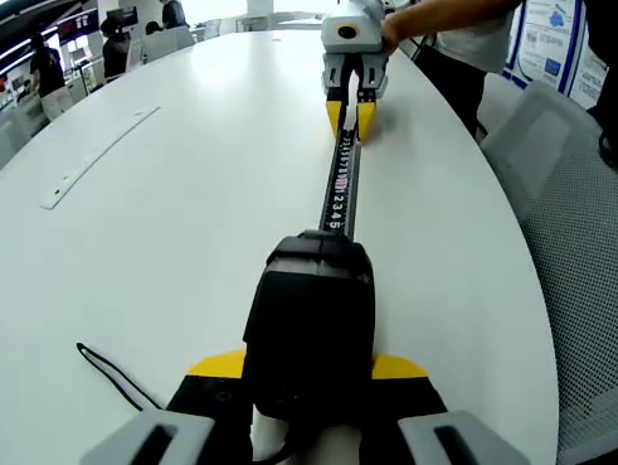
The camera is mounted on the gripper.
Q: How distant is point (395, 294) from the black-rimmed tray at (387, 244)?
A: I'd need a view that shows the black-rimmed tray, and this one doesn't.
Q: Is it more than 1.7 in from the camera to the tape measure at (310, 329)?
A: Yes.
